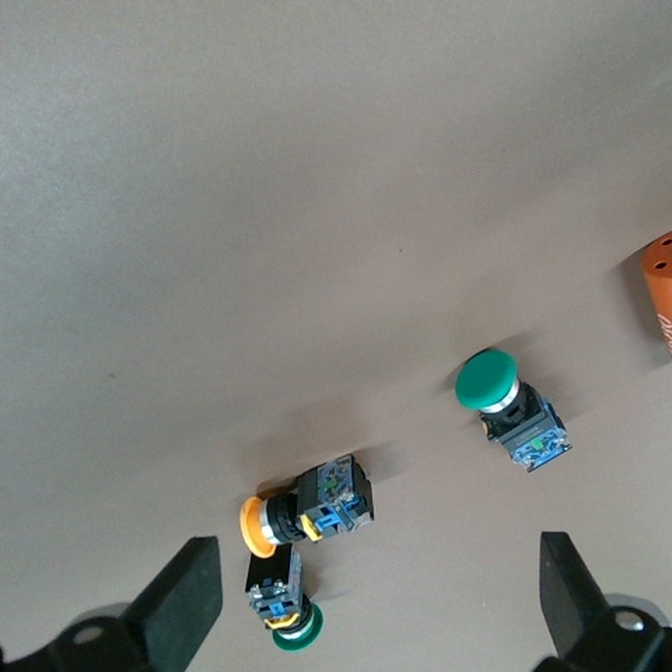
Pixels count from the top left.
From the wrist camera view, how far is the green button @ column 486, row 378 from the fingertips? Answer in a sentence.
Distance from the claw tips to the green button @ column 486, row 378 is estimated at 15.1cm.
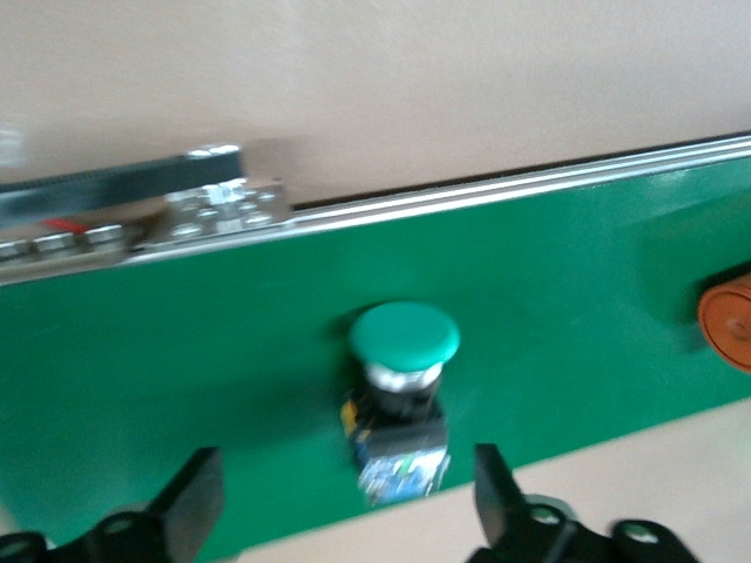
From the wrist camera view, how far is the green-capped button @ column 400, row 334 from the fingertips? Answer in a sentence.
Distance from the claw tips to the green-capped button @ column 400, row 334 is estimated at 4.8cm.
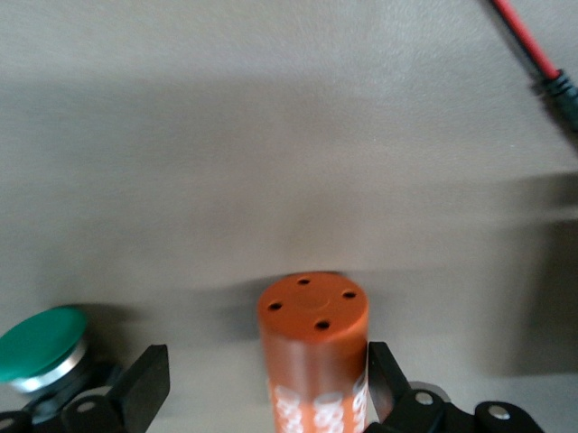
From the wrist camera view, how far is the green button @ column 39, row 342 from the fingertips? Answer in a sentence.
Distance from the claw tips to the green button @ column 39, row 342 is estimated at 10.1cm.
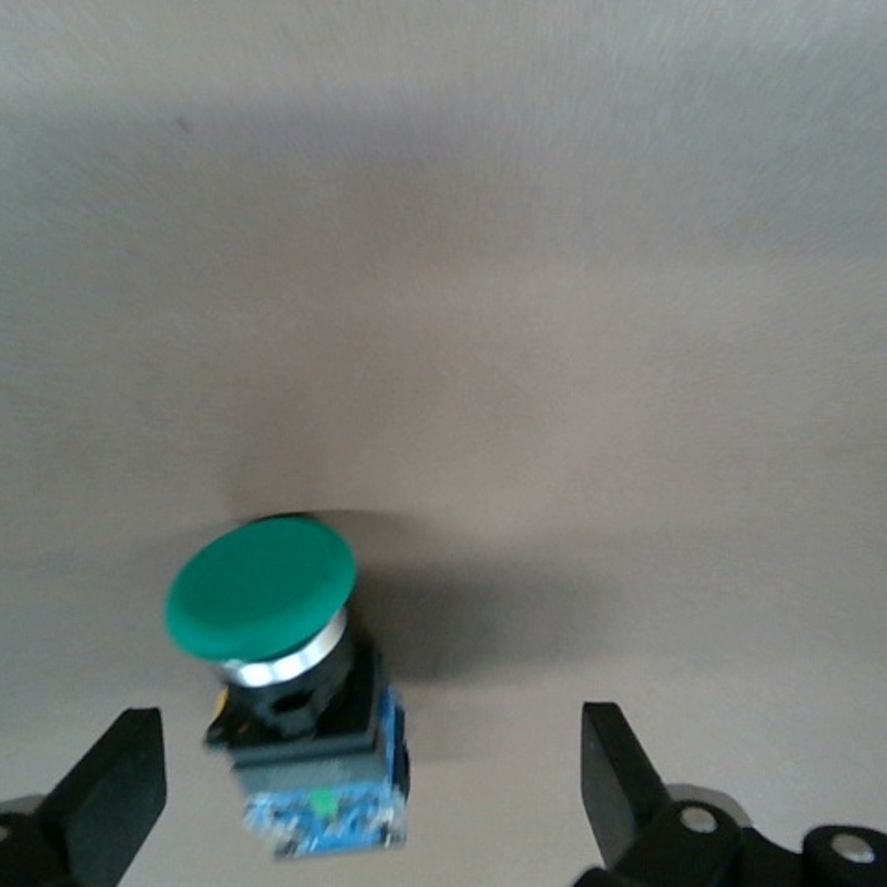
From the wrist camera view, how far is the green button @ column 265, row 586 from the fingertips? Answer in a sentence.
Distance from the claw tips to the green button @ column 265, row 586 is estimated at 4.6cm.
